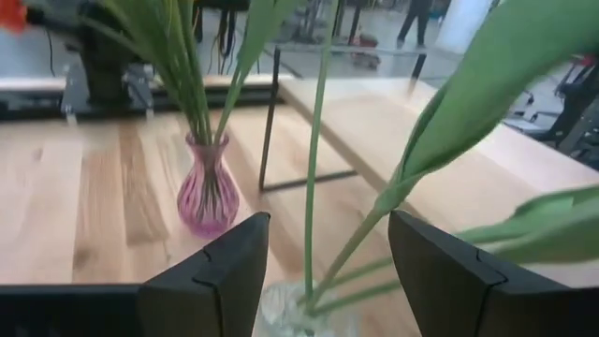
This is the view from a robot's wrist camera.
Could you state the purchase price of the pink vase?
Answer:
The price of the vase cannot be determined from the photo.
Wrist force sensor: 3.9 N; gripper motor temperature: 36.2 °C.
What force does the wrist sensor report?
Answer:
3.9 N.
The point at (39, 205) is it farther from camera than the long leaf @ (440, 122)? Write 1 for yes and 0 for no.
Answer:
1
I'd like the distance from the camera to the point at (451, 142). In cm, please. Answer in a sentence.
Answer:
Looking through the camera, the point at (451, 142) is about 11.5 cm away.
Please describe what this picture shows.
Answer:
The picture shows two dark gripper fingers in front of a clear glass container holding green stems and leaves, with a pink vase of greenery behind it on a light wooden surface.
